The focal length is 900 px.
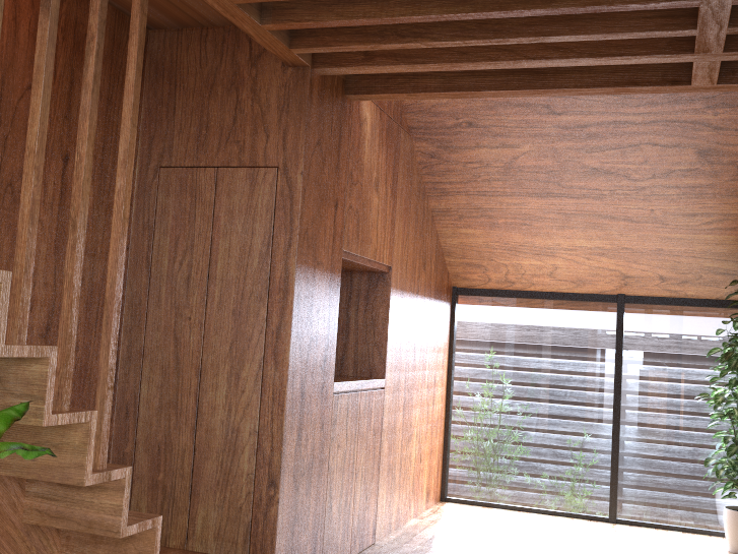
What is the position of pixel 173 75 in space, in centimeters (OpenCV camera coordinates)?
(-90, -93, 410)

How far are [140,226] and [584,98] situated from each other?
249cm

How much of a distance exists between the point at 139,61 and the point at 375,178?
225cm

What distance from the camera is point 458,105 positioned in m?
5.17

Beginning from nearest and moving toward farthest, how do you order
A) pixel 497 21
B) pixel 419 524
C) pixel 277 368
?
1. pixel 497 21
2. pixel 277 368
3. pixel 419 524

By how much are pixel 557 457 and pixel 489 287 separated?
4.23 ft

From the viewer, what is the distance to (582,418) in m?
6.36

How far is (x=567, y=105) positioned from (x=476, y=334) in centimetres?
216

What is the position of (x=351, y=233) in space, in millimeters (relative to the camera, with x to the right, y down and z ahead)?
(-87, -219, 4494)

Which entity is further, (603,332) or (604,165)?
(603,332)

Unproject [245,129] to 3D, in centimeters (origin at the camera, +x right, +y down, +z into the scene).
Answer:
(-55, -65, 396)

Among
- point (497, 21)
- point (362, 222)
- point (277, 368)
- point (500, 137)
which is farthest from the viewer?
point (500, 137)

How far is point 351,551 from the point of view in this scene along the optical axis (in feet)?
15.4

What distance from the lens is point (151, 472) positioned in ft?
13.0

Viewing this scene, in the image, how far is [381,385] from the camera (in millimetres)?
5076

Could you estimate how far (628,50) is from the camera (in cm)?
351

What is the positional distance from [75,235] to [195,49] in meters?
1.87

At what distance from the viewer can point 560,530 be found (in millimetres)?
5841

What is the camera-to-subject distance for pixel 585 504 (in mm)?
6302

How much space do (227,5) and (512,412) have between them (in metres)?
4.12

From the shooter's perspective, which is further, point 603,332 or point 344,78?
point 603,332

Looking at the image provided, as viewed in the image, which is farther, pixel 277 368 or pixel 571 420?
pixel 571 420

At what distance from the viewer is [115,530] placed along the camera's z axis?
2661 mm
